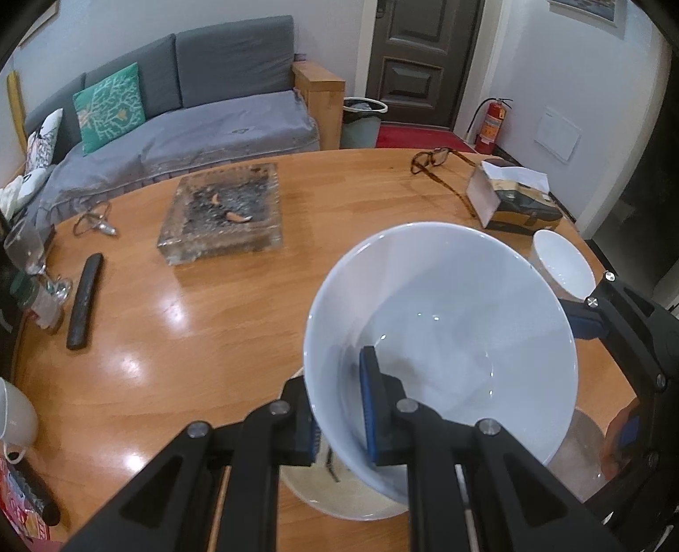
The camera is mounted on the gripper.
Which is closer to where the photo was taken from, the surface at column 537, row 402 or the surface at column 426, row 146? surface at column 537, row 402
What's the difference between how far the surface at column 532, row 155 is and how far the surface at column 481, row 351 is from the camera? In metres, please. 1.256
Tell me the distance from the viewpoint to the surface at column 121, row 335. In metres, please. 0.224
